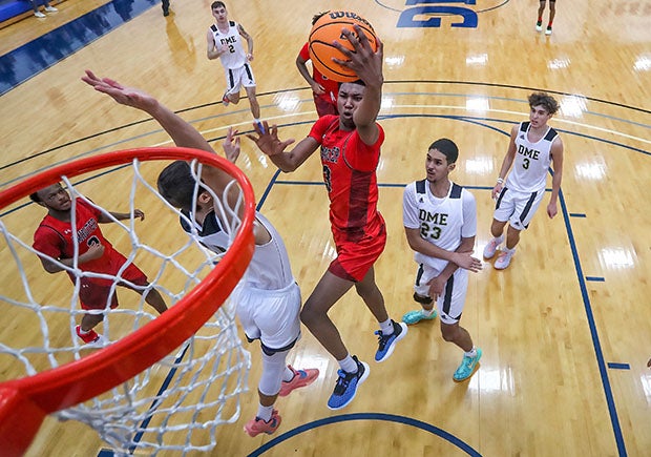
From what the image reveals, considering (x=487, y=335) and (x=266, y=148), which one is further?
(x=487, y=335)

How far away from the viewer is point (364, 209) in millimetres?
2613

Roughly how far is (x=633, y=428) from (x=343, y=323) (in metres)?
1.95

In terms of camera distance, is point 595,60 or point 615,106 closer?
point 615,106

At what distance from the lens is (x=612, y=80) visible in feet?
22.6

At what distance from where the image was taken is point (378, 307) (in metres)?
3.09

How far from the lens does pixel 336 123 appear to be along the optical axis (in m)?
2.58

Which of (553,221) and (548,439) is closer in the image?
(548,439)

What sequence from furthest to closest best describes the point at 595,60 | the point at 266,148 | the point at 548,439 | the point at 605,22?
the point at 605,22 > the point at 595,60 > the point at 548,439 > the point at 266,148

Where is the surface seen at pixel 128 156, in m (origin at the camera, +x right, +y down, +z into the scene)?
(-0.84, -0.31, 2.01)

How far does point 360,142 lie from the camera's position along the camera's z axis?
2.26 metres

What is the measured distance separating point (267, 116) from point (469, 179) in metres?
3.05

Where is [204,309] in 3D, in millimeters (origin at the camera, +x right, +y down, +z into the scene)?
(-341, 228, 1321)

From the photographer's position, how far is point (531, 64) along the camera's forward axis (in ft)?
24.6

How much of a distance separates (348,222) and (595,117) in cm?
491

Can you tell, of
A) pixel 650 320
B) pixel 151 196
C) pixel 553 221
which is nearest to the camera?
pixel 650 320

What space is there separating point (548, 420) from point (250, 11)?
36.3 ft

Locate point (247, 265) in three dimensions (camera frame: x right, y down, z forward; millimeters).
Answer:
(-257, 121, 1542)

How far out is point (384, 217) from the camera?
4.59 m

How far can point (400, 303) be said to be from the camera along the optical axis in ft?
12.3

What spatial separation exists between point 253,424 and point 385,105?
4929 millimetres

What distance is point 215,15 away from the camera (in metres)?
5.95

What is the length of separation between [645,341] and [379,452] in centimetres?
205
